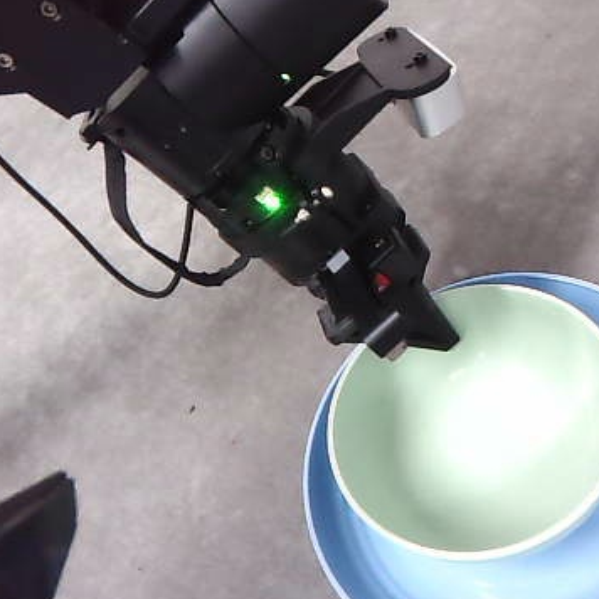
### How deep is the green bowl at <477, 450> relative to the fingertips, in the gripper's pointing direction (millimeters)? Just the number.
220

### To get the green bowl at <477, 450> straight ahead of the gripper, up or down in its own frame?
down

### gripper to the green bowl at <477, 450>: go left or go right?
right

